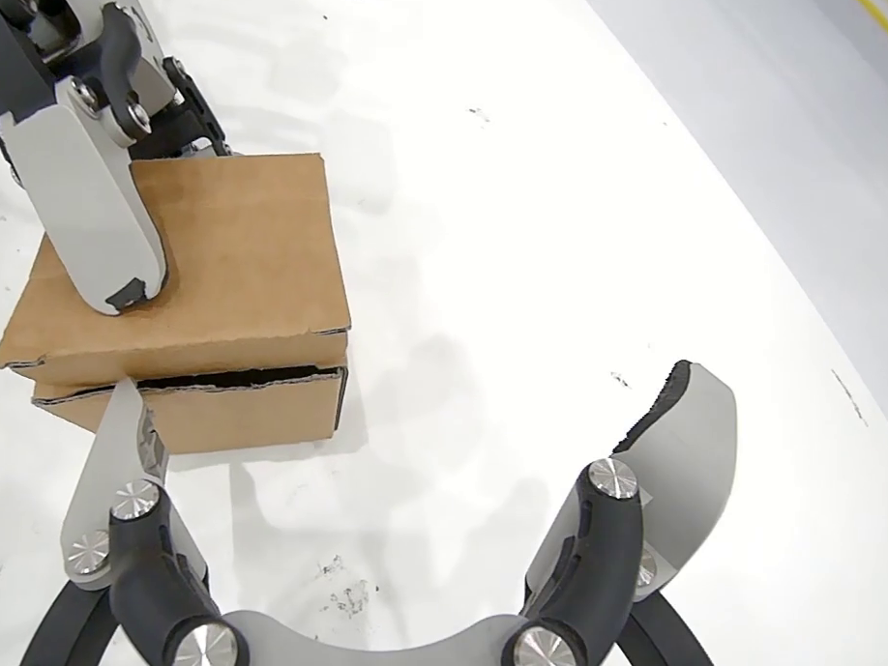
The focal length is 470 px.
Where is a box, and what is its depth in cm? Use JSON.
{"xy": [235, 358], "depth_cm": 12.5}
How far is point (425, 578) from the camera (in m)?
0.195
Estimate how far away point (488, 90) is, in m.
0.288
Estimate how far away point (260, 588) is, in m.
0.187
